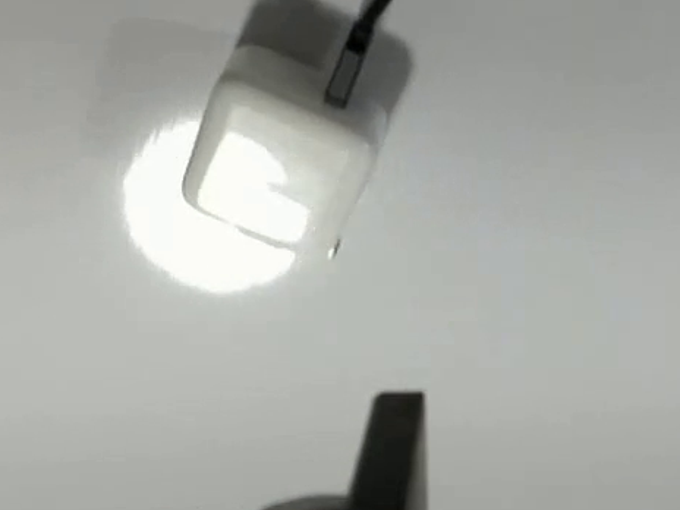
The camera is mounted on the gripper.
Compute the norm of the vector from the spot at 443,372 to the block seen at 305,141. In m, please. That's roughly 0.106 m.
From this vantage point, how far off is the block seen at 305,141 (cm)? Close to 28.4 cm.
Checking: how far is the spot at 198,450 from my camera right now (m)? Estimated at 0.385 m.
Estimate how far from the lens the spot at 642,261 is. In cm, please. Estimated at 32.1 cm.
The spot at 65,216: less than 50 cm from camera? yes
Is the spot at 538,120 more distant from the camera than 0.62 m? no
